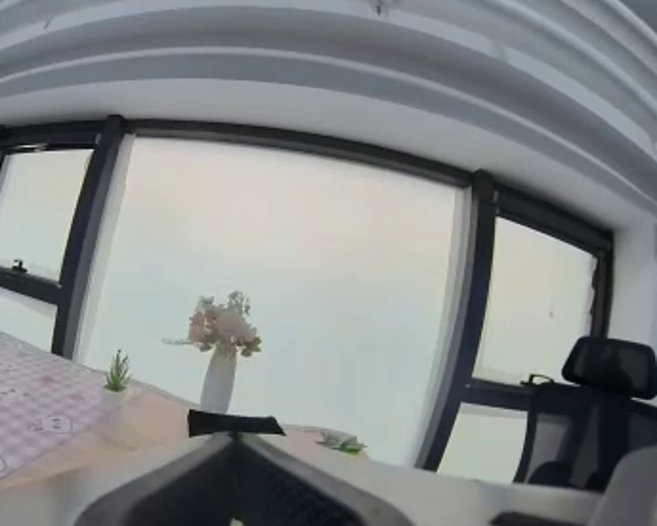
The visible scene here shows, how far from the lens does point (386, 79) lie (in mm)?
986

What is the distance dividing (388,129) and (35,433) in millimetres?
1382

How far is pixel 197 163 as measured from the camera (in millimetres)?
1180

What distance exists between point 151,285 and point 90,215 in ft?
1.44

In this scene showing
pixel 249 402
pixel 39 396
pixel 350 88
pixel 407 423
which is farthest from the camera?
pixel 407 423

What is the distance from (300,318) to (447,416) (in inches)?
28.61

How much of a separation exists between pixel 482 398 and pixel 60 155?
7.738ft

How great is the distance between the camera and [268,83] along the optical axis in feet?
3.00

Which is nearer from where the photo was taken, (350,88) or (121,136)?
(350,88)

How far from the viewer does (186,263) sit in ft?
3.64

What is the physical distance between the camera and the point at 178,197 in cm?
114.5

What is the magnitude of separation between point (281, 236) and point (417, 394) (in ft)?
2.87

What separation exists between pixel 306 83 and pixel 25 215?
1588 mm

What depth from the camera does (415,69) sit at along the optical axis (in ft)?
3.34

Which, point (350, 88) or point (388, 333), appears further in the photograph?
point (388, 333)

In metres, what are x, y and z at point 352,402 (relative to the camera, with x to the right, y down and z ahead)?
(0.119, 0.564, 1.133)

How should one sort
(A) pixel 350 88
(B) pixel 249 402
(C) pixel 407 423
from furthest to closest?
(C) pixel 407 423, (B) pixel 249 402, (A) pixel 350 88

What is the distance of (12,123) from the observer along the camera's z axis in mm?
970

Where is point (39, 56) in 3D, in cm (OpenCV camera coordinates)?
(-128.7, -109.9, 79.8)

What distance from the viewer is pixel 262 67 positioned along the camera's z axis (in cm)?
92.2

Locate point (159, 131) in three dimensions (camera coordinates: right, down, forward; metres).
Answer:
(-0.740, -0.642, 1.134)

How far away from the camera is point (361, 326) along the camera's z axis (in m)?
1.18

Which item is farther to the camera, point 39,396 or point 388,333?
point 388,333
